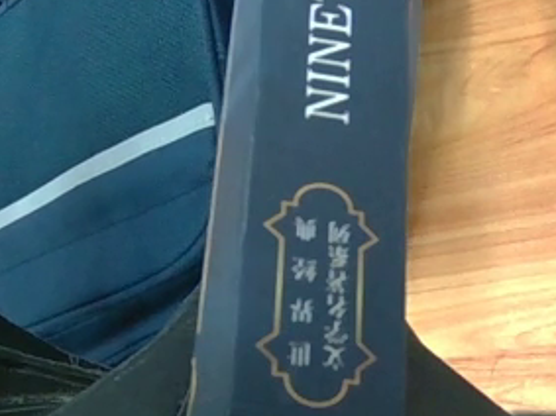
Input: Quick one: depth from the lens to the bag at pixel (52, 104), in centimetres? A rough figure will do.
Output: 40 cm
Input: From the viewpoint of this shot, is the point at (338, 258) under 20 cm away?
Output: yep
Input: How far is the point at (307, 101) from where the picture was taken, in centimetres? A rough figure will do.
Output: 8 cm
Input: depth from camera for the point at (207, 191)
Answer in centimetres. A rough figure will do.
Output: 34 cm
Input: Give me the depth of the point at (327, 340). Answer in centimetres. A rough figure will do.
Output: 7 cm
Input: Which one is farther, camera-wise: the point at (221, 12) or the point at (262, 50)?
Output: the point at (221, 12)
